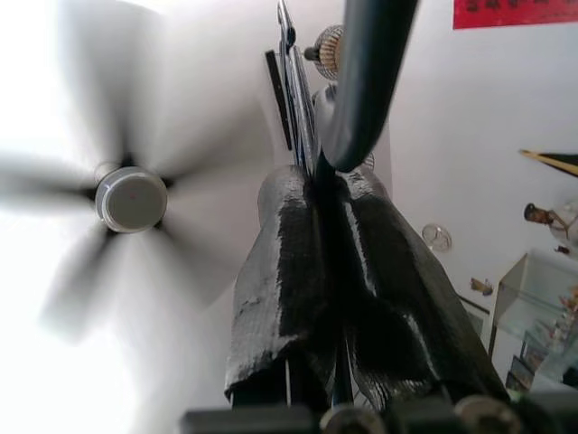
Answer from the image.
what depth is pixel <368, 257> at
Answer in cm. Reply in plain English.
Its depth is about 5.9 cm.
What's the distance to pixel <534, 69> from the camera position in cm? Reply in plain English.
Its depth is about 77.6 cm.
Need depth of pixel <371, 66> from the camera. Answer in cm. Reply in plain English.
5.6 cm or so.
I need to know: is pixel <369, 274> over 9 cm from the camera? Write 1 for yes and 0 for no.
0
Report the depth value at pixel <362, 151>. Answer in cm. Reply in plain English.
6.4 cm or so.
